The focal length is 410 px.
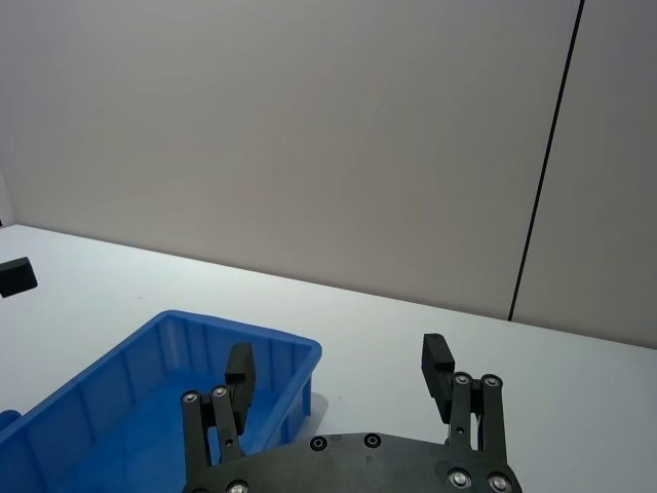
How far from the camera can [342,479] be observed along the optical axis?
94 millimetres

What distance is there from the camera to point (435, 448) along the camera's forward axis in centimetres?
10.0

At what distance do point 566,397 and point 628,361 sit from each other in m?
0.127

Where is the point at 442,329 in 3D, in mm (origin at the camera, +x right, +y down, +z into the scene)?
(153, 108, 530)

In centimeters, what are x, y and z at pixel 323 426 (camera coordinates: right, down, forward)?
(-0.2, 16.9, 37.8)

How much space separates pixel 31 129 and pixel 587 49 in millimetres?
886

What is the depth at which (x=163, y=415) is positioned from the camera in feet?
1.251

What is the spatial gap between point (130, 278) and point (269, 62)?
0.393m

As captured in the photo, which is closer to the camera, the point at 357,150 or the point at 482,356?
the point at 482,356

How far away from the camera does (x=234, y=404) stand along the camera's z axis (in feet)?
0.459

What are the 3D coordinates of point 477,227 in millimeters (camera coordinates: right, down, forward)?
(199, -26, 531)

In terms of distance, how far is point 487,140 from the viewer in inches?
19.26

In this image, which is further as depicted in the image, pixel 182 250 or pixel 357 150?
pixel 182 250

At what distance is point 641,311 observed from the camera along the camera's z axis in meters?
0.494

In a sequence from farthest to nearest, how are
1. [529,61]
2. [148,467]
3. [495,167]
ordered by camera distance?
[495,167] → [529,61] → [148,467]

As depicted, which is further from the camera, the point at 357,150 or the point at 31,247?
the point at 31,247

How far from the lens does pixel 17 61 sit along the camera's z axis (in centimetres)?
69.6

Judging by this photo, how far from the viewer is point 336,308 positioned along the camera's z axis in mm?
574

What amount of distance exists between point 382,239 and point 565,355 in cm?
27.0

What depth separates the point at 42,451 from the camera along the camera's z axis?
298 millimetres

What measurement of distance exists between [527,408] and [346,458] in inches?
14.96

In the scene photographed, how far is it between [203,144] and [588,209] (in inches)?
21.18

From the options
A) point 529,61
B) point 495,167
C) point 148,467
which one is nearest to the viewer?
point 148,467
